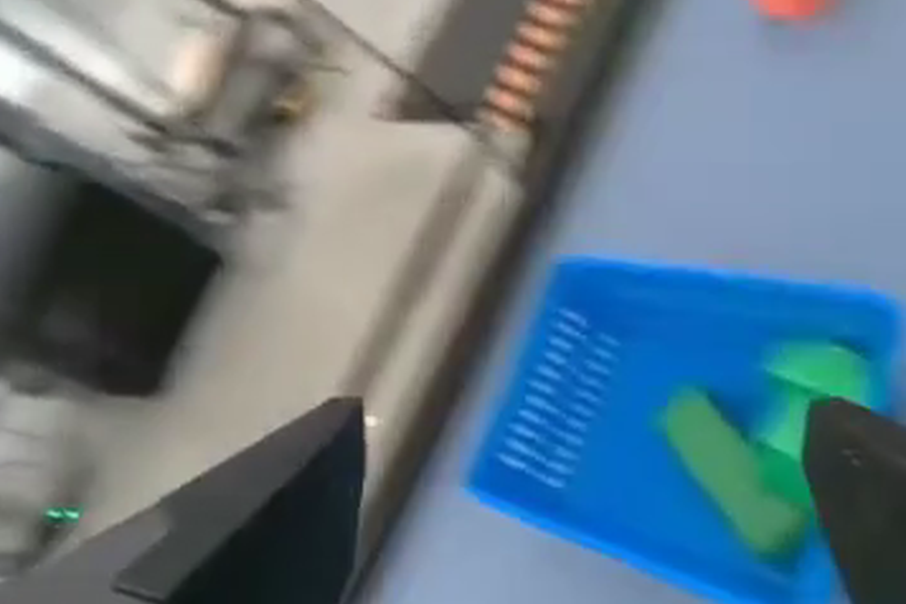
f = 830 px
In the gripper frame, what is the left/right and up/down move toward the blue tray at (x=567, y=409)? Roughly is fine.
right: 1cm; down: 12cm
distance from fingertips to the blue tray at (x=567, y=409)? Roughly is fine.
27cm
